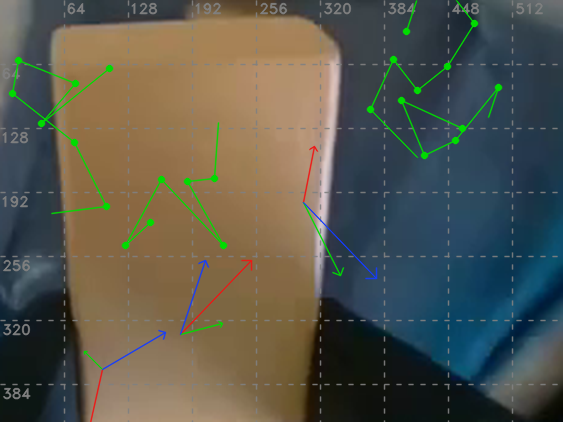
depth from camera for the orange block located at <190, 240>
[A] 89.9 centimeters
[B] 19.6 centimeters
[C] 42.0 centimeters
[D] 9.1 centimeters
D
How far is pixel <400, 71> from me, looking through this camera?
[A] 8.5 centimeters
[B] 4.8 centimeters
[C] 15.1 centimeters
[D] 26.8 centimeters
D
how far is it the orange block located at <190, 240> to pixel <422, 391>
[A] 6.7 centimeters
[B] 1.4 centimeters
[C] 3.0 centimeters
C
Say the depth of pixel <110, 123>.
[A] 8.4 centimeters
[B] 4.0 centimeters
A
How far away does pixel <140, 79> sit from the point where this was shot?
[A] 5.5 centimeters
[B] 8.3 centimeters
B
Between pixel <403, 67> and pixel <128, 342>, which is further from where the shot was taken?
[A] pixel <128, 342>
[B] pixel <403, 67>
B
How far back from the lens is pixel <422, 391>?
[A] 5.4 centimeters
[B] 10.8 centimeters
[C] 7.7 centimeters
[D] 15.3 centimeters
C
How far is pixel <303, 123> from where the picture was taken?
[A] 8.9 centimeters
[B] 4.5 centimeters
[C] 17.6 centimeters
A
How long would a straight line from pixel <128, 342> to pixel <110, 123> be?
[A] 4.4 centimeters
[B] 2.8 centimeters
B
